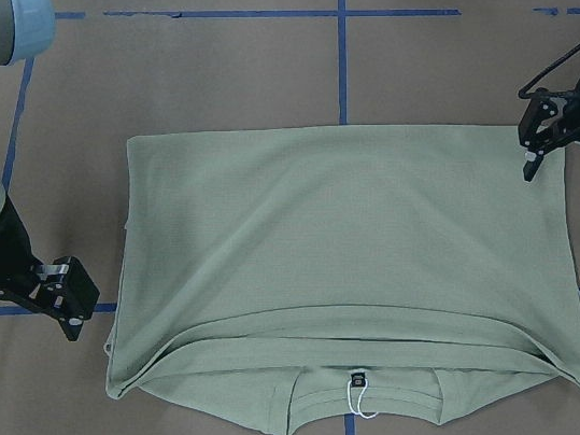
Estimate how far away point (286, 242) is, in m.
0.849
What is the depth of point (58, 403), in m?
0.775
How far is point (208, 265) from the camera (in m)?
0.817
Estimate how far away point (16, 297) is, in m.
0.616
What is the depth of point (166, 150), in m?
0.877
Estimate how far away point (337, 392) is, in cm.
78.7
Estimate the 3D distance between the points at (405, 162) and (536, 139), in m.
0.176
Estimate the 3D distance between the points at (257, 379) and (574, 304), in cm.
35.3
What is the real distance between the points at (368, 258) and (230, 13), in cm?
39.8
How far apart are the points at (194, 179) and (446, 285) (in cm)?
31.6
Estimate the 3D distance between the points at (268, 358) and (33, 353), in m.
0.250
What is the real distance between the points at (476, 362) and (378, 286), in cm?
13.5
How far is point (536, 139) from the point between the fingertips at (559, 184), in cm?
7.1
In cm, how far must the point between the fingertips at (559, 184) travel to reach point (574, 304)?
13.3
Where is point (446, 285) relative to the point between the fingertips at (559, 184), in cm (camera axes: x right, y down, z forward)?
-12.5, 11.3, 0.8
